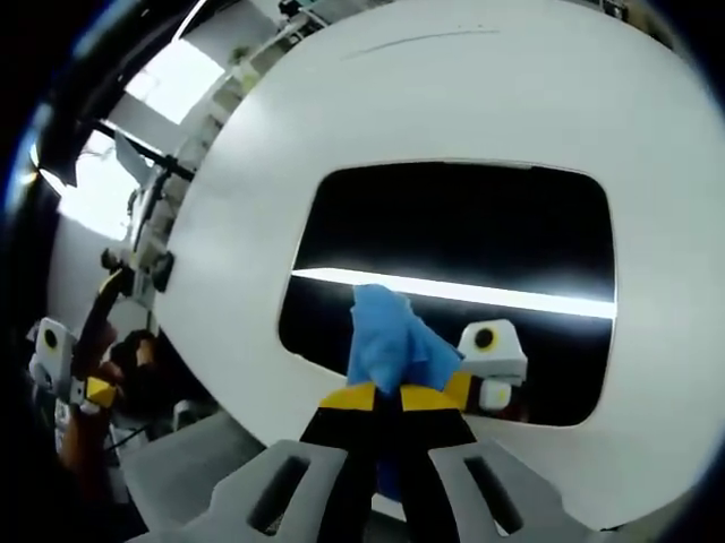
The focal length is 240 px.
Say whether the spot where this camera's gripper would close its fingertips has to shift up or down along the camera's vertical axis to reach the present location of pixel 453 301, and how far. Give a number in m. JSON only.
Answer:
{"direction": "up", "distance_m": 0.041}

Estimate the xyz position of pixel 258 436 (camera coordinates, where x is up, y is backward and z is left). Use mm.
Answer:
(-152, -170, 112)

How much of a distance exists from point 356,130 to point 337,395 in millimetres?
233

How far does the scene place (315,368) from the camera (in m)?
0.161

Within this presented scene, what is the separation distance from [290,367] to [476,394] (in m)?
0.137

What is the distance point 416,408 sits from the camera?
8.1 cm

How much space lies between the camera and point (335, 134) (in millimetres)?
224

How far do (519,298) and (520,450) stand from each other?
9.1 cm

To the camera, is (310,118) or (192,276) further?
(192,276)

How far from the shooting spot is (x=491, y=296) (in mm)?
119

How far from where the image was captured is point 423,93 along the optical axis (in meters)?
0.189

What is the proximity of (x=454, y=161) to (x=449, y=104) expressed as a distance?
79 mm

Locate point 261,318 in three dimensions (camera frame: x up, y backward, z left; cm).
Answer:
(-3.9, -19.9, 10.5)

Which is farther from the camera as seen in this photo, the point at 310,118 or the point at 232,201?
the point at 232,201

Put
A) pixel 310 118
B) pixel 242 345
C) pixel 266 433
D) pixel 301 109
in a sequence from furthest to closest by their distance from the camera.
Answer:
1. pixel 301 109
2. pixel 310 118
3. pixel 242 345
4. pixel 266 433

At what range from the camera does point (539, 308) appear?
0.345 feet

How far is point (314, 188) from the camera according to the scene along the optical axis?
0.211m

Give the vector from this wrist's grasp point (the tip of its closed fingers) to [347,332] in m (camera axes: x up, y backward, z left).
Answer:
(0.019, -0.024, 0.030)

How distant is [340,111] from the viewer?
0.778ft

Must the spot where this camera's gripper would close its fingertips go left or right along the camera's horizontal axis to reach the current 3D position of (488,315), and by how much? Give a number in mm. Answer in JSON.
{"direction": "right", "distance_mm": 49}

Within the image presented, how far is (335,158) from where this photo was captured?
210 millimetres

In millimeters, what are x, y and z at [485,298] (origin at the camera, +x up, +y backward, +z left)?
(-12, -120, -59)

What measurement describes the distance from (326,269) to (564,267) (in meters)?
0.158

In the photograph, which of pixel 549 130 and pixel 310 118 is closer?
pixel 549 130

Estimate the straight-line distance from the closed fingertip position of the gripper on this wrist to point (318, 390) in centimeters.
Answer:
6.5

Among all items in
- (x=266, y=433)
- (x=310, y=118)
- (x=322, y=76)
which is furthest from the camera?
(x=322, y=76)

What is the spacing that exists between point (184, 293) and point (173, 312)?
65 mm
